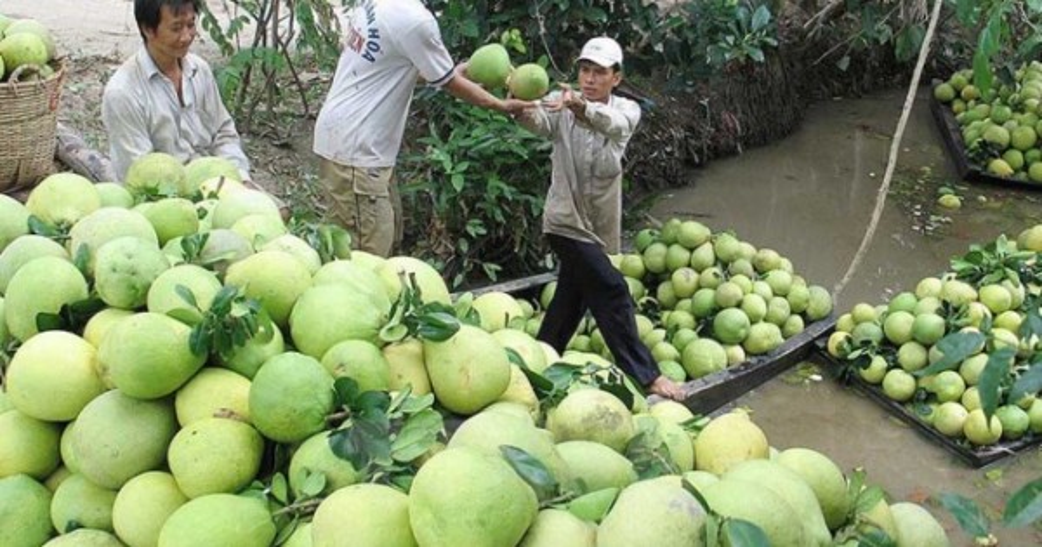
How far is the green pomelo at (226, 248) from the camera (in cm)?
188.7
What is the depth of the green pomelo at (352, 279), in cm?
182.8
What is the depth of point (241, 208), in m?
2.164
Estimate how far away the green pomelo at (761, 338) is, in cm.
438.3
